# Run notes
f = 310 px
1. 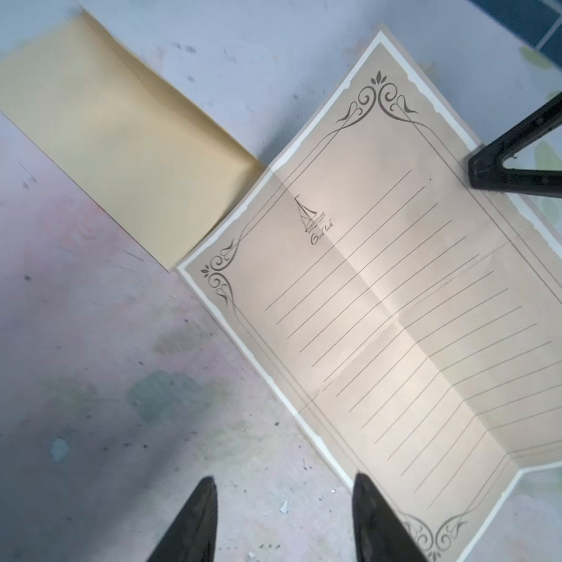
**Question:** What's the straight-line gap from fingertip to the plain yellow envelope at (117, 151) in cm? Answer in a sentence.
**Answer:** It measures 25.5cm.

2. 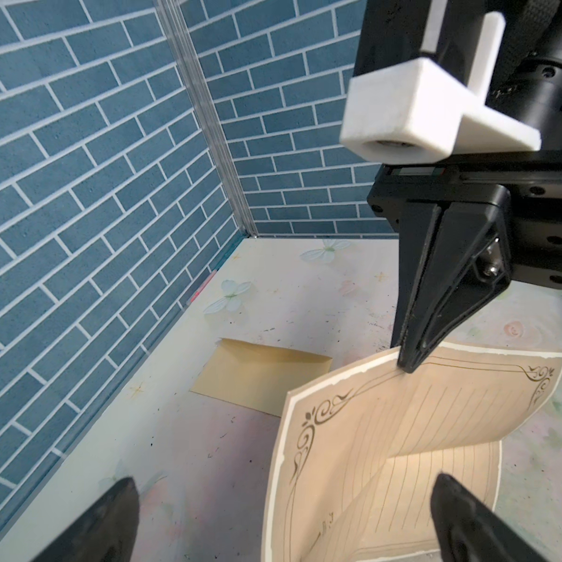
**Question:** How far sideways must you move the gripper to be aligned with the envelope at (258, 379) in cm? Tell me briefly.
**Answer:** Roughly 3.3cm to the left for the envelope at (258, 379).

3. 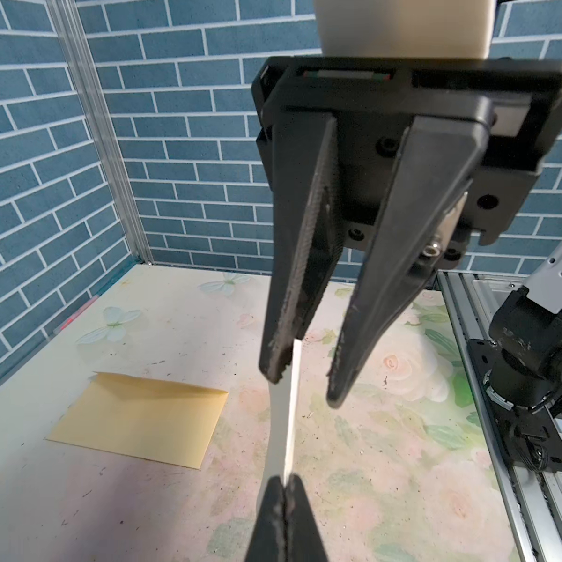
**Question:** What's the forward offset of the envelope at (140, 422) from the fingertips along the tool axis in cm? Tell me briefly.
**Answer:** 26.6cm forward.

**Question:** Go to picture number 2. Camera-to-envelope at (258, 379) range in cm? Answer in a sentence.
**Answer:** Its depth is about 51.2cm.

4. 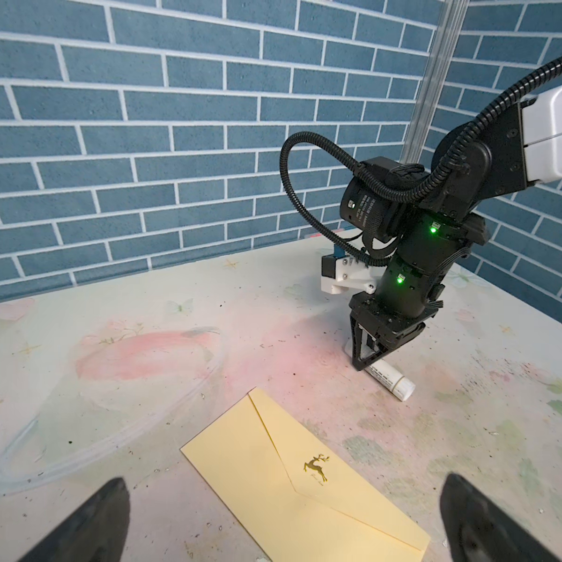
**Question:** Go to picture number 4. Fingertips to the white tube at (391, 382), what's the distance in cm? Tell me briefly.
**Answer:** 34.1cm in a straight line.

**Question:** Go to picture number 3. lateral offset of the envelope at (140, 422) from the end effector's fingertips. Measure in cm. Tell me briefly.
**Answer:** 19.2cm to the left.

